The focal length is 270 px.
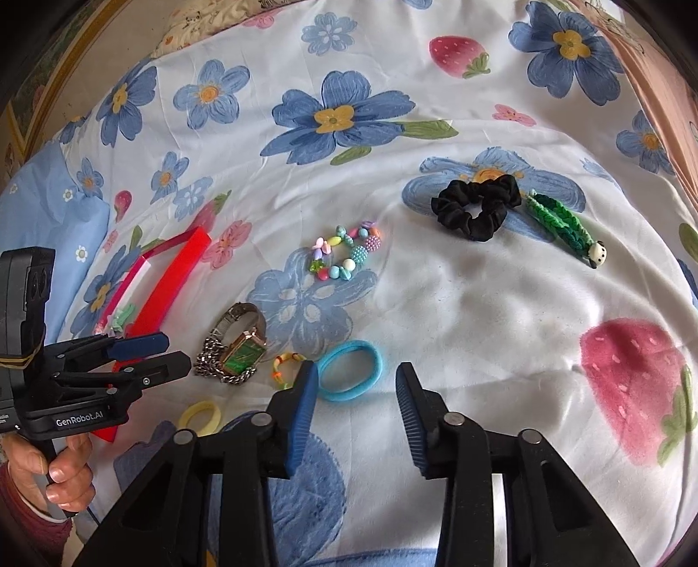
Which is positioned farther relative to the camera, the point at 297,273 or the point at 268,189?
the point at 268,189

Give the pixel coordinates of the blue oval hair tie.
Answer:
[349,371]

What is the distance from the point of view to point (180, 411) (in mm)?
161

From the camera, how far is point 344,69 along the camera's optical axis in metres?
0.375

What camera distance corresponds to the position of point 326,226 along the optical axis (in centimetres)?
24.3

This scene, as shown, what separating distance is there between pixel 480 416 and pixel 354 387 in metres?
0.069

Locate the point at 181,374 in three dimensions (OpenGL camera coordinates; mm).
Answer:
(-121, -53, -155)

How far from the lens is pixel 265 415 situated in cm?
7.8

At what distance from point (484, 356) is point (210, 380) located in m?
0.188

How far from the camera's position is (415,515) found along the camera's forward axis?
0.089m

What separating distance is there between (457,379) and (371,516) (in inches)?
3.28

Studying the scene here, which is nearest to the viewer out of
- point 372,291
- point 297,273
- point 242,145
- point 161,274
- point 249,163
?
point 372,291

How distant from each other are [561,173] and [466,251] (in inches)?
7.12

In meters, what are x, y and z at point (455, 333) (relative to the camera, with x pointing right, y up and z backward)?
(0.059, -0.021, -0.148)

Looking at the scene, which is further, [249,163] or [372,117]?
[249,163]

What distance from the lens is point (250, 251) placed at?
263 millimetres

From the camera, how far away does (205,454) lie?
0.062 meters

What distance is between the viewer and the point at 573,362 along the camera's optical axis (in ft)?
0.357
